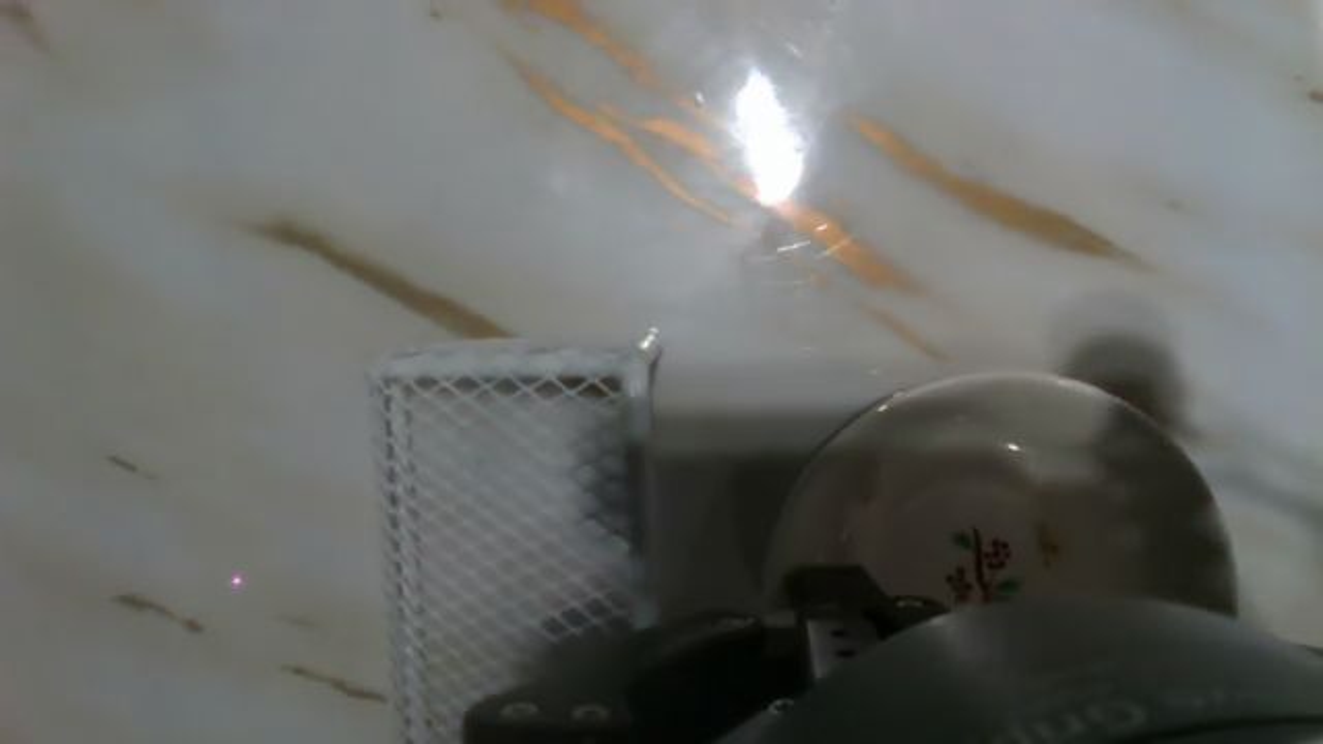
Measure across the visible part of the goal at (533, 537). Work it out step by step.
Real span ~ 6.1 cm
Opposite edges: (385, 546), (637, 532)
Apparent span = sqrt((637 - 385)**2 + (546 - 532)**2) = 252 px
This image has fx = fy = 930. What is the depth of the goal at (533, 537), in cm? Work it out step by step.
Depth = focal length * real span / apparent span = 930 * 6.1 / 252 = 22.5 cm
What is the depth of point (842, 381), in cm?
22.1
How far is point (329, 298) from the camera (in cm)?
22.1
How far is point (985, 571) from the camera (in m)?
0.21
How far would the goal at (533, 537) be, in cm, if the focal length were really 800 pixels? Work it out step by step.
Depth = focal length * real span / apparent span = 800 * 6.1 / 252 = 19.4 cm
